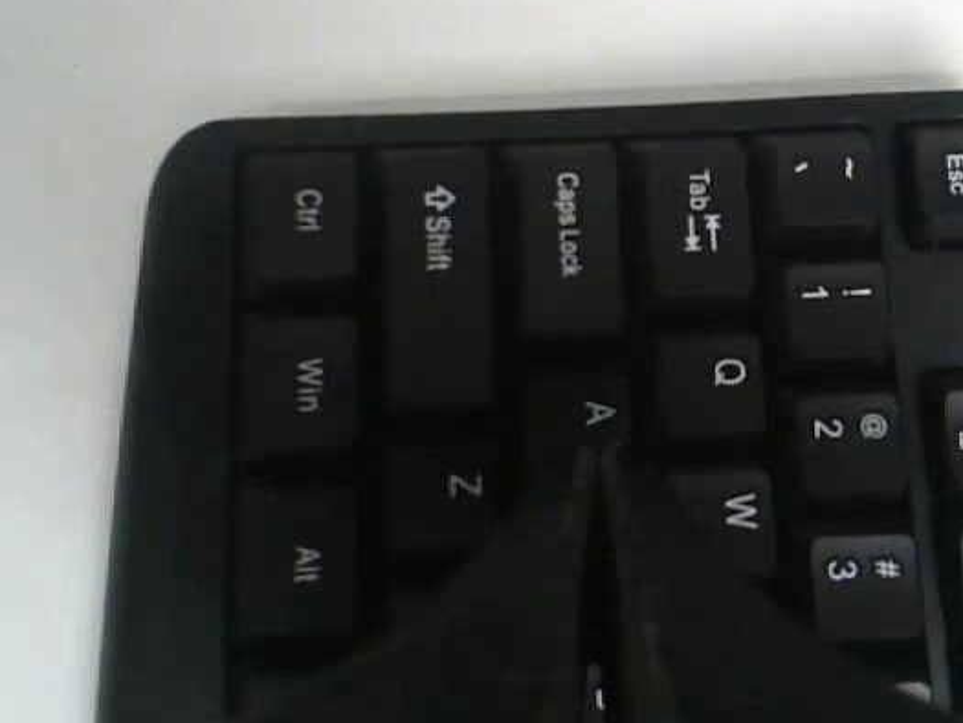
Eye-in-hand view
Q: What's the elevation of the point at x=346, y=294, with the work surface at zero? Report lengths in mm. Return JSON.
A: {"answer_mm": 17}
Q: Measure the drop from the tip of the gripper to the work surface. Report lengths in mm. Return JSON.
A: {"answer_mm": 21}
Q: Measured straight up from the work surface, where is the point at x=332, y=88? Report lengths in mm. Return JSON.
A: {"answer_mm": 0}
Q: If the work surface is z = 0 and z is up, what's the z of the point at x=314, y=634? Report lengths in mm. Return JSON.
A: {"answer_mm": 17}
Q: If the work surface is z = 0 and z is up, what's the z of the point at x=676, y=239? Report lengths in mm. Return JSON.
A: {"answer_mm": 19}
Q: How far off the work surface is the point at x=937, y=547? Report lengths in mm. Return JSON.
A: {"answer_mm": 18}
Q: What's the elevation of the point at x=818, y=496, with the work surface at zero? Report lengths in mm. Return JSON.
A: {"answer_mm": 19}
